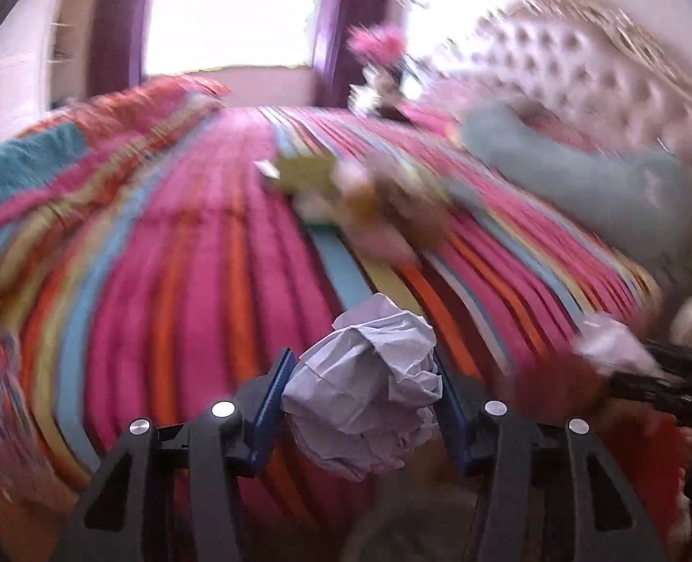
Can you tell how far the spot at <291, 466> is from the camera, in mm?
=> Its depth is about 161 mm.
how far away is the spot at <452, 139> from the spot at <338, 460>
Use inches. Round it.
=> Close to 49 in.
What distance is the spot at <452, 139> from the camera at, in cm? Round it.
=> Its depth is about 106 cm.
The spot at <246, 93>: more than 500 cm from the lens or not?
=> Nope
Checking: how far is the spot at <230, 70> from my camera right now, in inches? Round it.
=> Looks like 84 in.
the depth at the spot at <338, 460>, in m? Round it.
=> Looks like 0.10 m.
